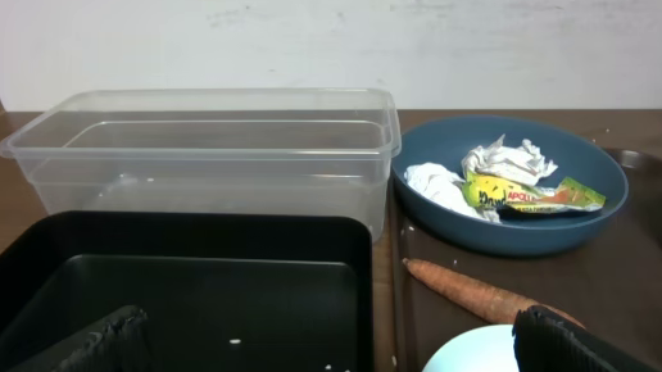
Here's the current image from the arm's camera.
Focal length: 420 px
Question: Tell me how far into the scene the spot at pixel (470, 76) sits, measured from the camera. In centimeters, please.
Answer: 58.2

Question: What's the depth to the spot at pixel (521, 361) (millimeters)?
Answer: 96

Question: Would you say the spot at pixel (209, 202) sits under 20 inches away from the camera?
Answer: yes

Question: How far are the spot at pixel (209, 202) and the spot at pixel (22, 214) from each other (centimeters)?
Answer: 22.9

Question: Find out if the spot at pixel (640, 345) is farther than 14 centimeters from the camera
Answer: yes

